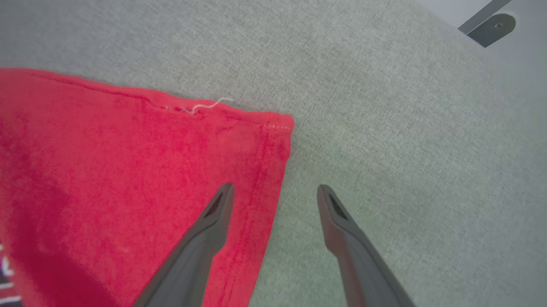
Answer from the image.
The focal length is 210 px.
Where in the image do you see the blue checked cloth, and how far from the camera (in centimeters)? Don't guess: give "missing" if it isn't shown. missing
The red cloth @ [128, 161] — depth, in centimeters? Just the number. Don't guess: give "missing" if it isn't shown. 13
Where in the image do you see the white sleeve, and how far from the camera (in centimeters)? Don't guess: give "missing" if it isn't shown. missing
Give me the depth of the spot at [272, 174]. Give it in centimeters. Just the number. 14
